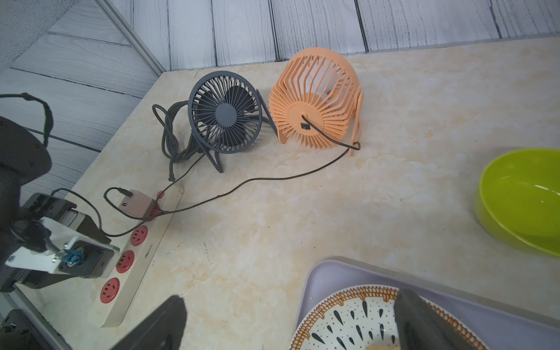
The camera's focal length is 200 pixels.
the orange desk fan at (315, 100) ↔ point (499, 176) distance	24.3 centimeters
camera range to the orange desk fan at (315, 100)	29.6 centimeters
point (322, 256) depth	27.8 centimeters
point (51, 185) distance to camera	54.6 centimeters
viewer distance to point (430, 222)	25.5 centimeters
